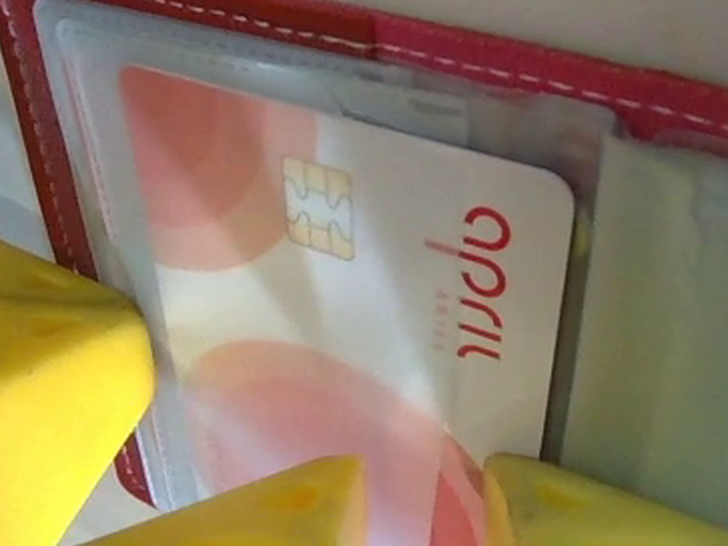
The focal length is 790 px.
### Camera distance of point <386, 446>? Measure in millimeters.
104 millimeters

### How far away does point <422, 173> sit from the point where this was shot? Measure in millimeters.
79 millimeters

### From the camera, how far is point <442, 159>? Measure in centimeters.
7.7 centimeters

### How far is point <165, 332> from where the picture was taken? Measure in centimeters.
12.0 centimeters

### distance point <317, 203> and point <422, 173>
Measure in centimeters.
1.5 centimeters

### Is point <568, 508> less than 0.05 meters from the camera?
nope

